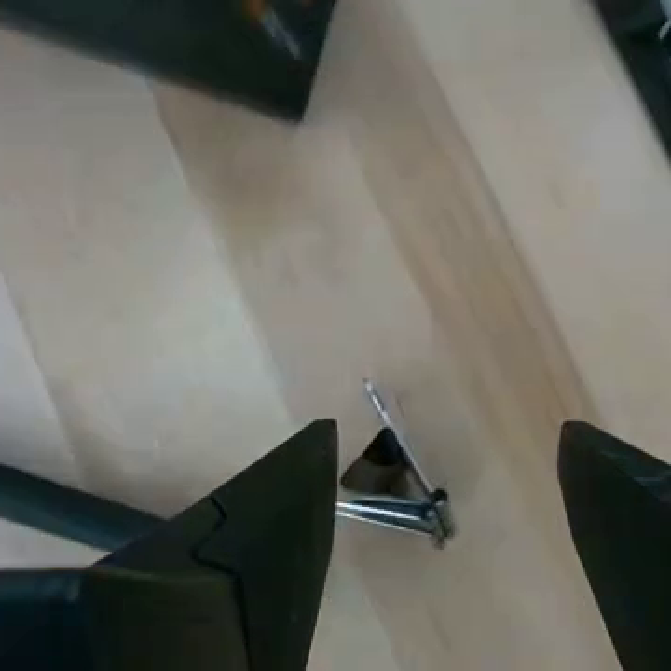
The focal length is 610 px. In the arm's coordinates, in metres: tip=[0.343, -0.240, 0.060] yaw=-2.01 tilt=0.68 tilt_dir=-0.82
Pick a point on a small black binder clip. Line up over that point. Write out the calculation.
Small black binder clip: pixel (392, 489)
Where the gripper would land: (390, 463)
Error right in the image ≈ 0.001 m
Error up in the image ≈ -0.006 m
Image right, in the arm's axes = (cos(yaw), sin(yaw)) = (cos(-2.01), sin(-2.01)) = (-0.425, -0.905)
Image up, in the arm's axes = (-sin(yaw), cos(yaw)) = (0.905, -0.425)
Move = error right · image right + error up · image up = 0.001 · (-0.425, -0.905) + (-0.006) · (0.905, -0.425) = (-0.006, 0.002) m
New position = tip + move = (0.343, -0.240) + (-0.006, 0.002) = (0.337, -0.238) m
Distance to move = √((-0.006)² + 0.002²) = 0.006 m
Already lined up (within 0.02 m)? 0.006 < 0.02, so yes
